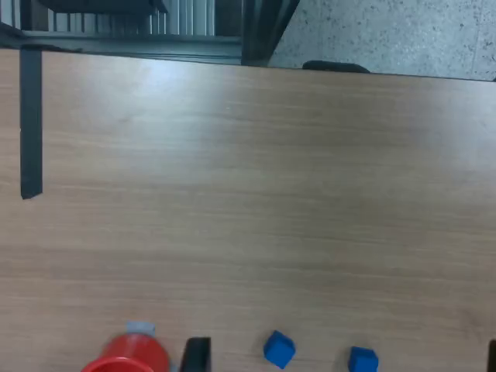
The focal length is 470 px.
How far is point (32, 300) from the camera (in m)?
0.533
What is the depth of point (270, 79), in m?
0.506
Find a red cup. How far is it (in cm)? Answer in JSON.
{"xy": [127, 358], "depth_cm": 46.9}
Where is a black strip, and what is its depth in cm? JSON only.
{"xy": [29, 124], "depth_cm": 50.6}
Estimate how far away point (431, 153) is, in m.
0.521
